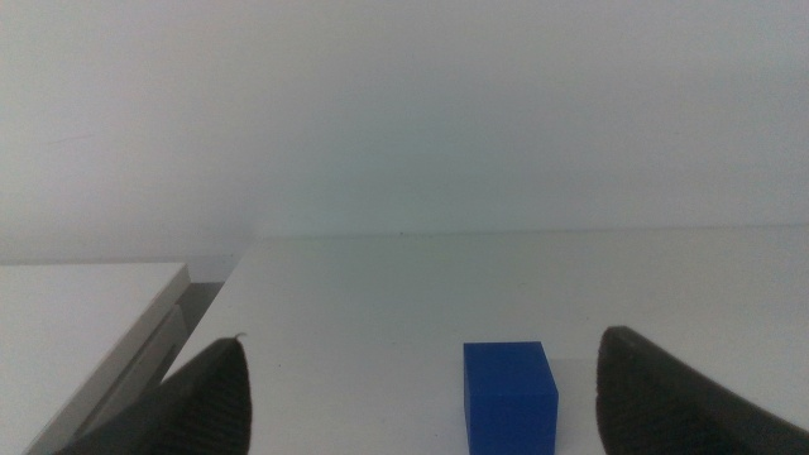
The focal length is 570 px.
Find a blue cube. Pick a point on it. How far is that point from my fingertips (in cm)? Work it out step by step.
Where the fingertips would meet: pixel (423, 376), depth ~ 11.9 cm
Blue cube: pixel (510, 387), depth ~ 32.0 cm
Ahead = object depth - fingertip depth = 32.0 - 11.9 = 20.1 cm
Right of the fingertips ~ 5.5 cm
Down from the fingertips ~ 5.8 cm
Straight-line distance = sqrt(ahead**2 + right**2 + down**2) = sqrt(20.1**2 + 5.5**2 + 5.8**2) = 21.6 cm
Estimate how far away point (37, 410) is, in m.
0.40
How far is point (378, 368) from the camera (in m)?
0.43
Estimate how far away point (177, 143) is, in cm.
61.5
